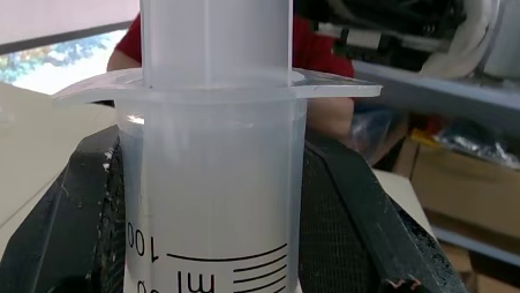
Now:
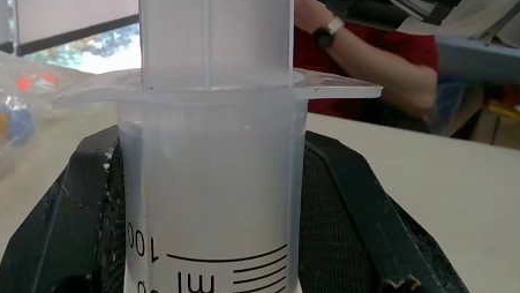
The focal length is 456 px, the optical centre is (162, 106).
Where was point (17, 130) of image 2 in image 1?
out of view
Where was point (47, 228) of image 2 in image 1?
on the gripper
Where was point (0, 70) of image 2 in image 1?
out of view
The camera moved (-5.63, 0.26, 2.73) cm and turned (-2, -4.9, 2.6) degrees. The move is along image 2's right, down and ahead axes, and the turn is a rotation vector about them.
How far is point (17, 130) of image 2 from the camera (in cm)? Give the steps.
In image 1: out of view, so can't triangulate
Depth by eye ~ 37.2 cm
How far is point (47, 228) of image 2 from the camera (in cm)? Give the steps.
In image 1: it moves with the camera, so can't triangulate
Depth by eye ~ 6.7 cm
